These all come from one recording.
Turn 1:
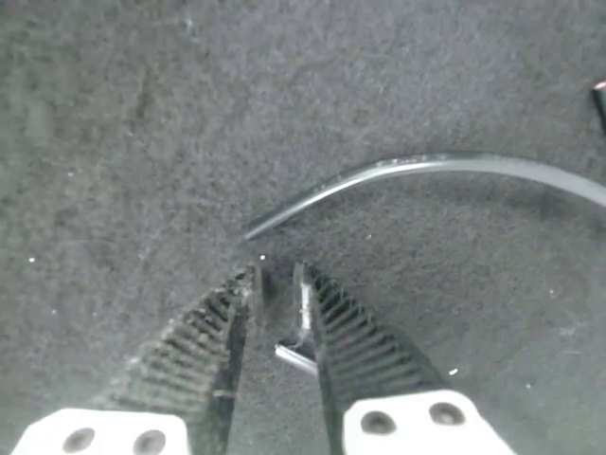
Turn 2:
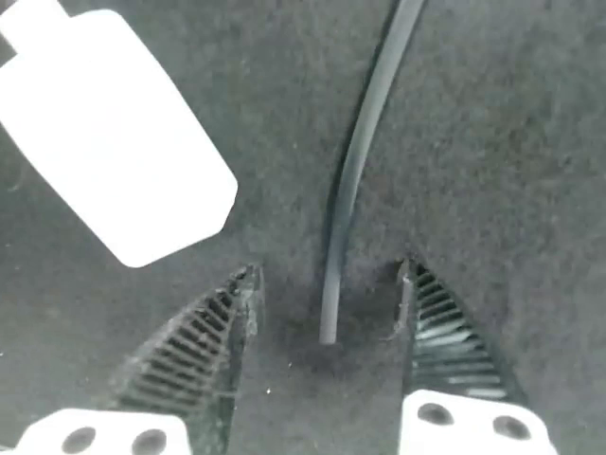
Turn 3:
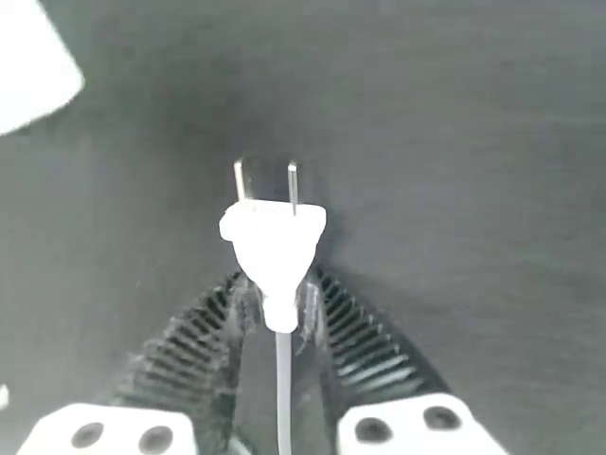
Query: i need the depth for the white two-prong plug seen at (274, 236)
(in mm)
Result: 107
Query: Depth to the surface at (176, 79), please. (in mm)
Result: 106
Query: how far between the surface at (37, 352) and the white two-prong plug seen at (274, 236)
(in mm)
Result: 143
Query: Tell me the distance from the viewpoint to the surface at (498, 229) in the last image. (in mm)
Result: 109
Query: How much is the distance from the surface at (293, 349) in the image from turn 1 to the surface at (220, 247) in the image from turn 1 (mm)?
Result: 40
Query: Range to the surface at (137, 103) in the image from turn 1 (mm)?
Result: 108
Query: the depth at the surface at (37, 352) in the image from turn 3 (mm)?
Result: 186
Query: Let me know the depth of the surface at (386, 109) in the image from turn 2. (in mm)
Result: 102
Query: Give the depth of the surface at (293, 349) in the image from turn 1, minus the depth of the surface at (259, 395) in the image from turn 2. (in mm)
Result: -25
